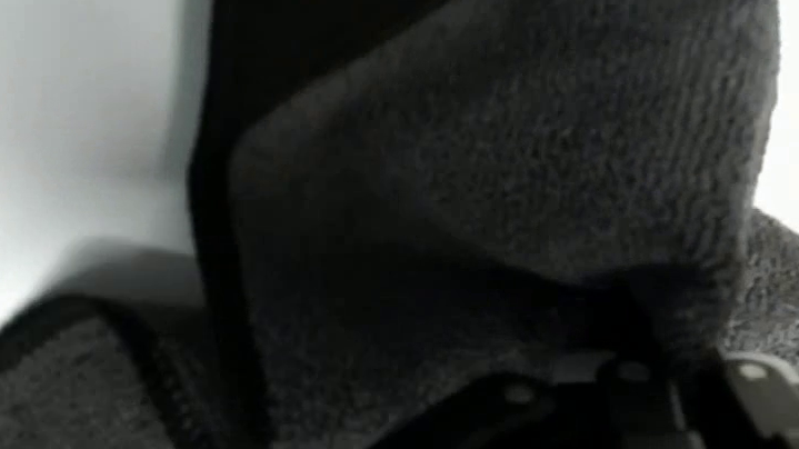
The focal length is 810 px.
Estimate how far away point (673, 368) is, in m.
0.136
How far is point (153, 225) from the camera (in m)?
0.157
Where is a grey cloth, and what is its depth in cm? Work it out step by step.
Location: (513, 165)
Edge pixels: (249, 303), (766, 124)
Apparent size = sqrt((766 - 249)^2 + (303 - 124)^2) = 547 px
True size: about 10.0 cm
Depth = focal length * true size / apparent size = 810 * 10.0 / 547 = 14.8 cm
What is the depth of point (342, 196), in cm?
15.4
